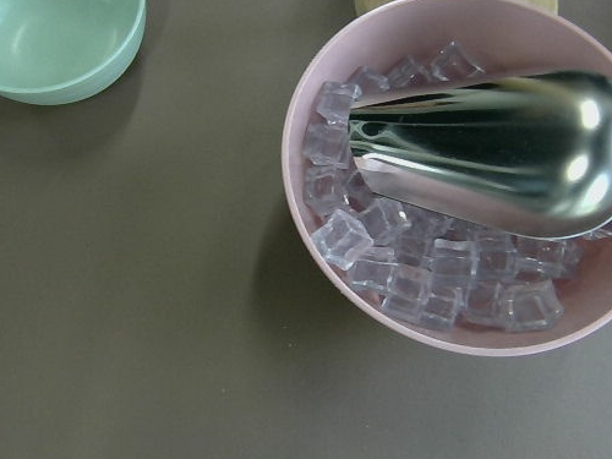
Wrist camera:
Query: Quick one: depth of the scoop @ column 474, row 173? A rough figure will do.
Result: 0.30 meters
